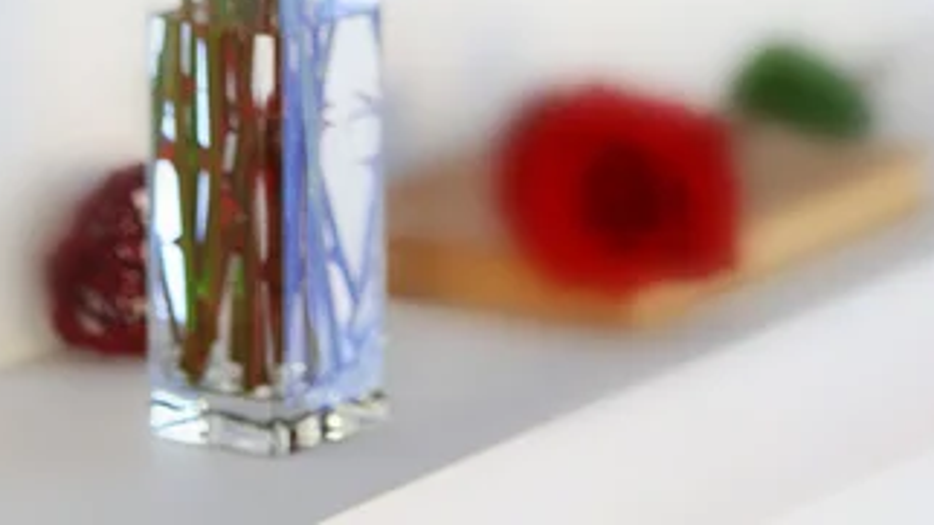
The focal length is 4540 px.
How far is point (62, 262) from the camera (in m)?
1.60
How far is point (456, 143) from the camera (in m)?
1.80
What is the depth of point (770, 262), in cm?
174.5
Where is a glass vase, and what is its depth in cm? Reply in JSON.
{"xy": [265, 158], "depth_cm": 150.2}
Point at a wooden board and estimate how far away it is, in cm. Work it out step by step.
Position in the image: (773, 230)
Edge pixels: (390, 265), (923, 189)
Size in the image = sqrt((923 - 390)^2 + (265 - 189)^2) = 538 px
Real size ≈ 20.8 cm
Depth = focal length * real size / size in the image = 4540 * 20.8 / 538 = 175.5 cm
